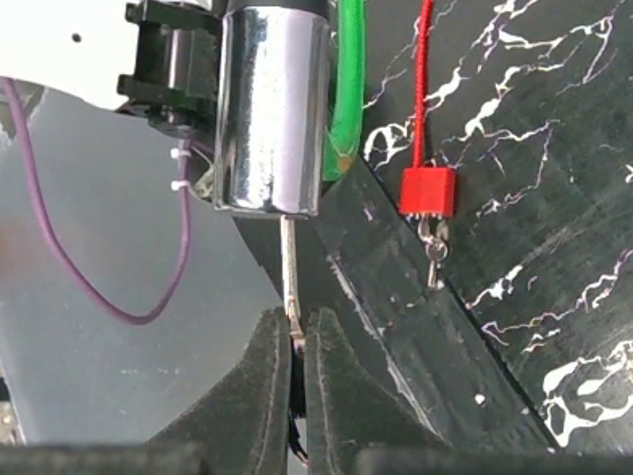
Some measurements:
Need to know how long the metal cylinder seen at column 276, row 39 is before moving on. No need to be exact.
4 centimeters
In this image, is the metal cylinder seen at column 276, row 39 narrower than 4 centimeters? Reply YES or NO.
YES
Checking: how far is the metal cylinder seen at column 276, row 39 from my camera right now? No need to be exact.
13 centimeters
